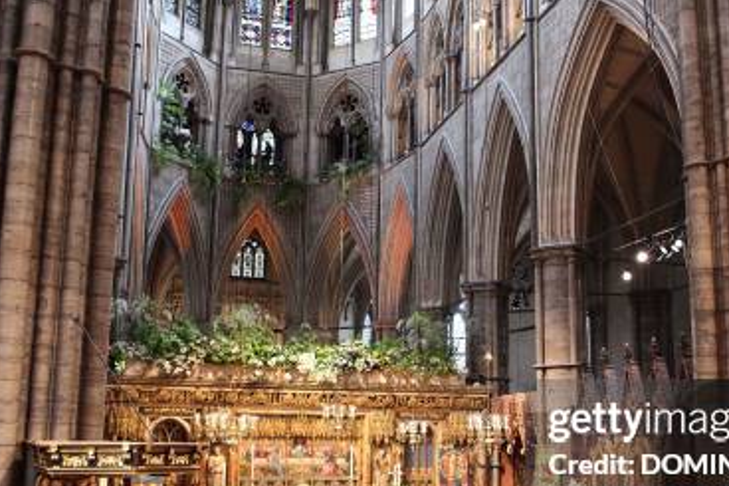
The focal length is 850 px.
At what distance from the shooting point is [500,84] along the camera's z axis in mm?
20632

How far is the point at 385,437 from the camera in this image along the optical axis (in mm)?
17047

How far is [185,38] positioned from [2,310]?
2252cm

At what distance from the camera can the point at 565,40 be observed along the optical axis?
56.7 ft

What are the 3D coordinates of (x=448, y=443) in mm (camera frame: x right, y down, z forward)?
(1779, 4227, 17573)

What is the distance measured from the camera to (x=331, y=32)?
109ft

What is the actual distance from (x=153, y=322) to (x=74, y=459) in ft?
30.2

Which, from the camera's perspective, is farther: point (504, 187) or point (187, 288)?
point (187, 288)

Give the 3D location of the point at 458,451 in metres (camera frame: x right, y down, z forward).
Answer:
(1.99, 4.39, 17.55)

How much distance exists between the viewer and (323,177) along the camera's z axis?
3119 cm

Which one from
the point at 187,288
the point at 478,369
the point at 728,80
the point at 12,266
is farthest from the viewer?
the point at 187,288

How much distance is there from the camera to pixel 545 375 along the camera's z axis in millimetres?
16875

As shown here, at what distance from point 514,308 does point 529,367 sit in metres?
2.23

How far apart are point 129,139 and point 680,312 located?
1631 centimetres

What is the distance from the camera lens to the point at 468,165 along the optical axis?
869 inches

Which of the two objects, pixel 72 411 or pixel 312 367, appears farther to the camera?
pixel 312 367

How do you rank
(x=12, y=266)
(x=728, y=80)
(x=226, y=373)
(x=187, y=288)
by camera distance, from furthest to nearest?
(x=187, y=288)
(x=226, y=373)
(x=728, y=80)
(x=12, y=266)

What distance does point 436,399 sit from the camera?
17577 millimetres

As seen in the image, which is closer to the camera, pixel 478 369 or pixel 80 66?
pixel 80 66

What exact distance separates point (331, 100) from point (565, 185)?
16199 mm

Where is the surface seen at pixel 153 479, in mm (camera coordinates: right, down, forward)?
(-3769, 4226, 15152)

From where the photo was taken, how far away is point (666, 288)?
25.3 meters

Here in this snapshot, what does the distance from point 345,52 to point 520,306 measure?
38.0ft
